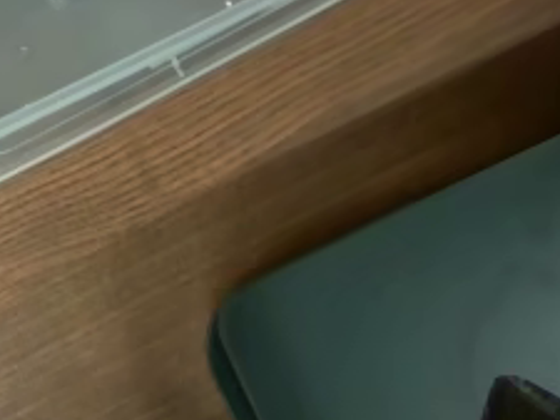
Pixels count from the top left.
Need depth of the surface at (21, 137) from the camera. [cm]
The camera is 30.4 cm from the surface at (21, 137).
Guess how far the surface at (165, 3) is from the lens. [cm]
Maybe 31.7 cm.
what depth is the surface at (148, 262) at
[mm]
Somewhere near 323 mm.
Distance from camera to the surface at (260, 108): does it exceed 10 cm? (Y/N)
Y.
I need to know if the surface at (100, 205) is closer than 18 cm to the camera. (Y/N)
N.
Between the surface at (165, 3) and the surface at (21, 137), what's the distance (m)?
It's about 0.079 m.
